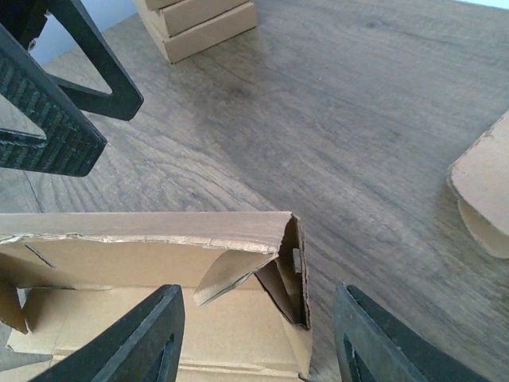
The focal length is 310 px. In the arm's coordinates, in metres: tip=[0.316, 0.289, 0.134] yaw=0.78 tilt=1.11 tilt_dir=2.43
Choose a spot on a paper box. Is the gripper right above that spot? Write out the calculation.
Paper box: pixel (237, 20)
Spot straight below the gripper: (290, 367)
Gap right in the picture ~ -0.040 m
Gap up in the picture ~ 0.406 m
Picture right, in the arm's axes = (cos(yaw), sin(yaw)) = (cos(0.78), sin(0.78)) = (0.711, 0.703)
Picture up, in the arm's axes = (-sin(yaw), cos(yaw)) = (-0.703, 0.711)
Move = gap right * picture right + gap up * picture up = -0.040 * (0.711, 0.703) + 0.406 * (-0.703, 0.711) = (-0.314, 0.261) m
Target = tip + move = (0.316, 0.289) + (-0.314, 0.261) = (0.002, 0.550) m
Distance to move = sqrt((-0.314)**2 + 0.261**2) = 0.408 m
Lined up (within 0.02 m)? 0.408 >= 0.02, so no
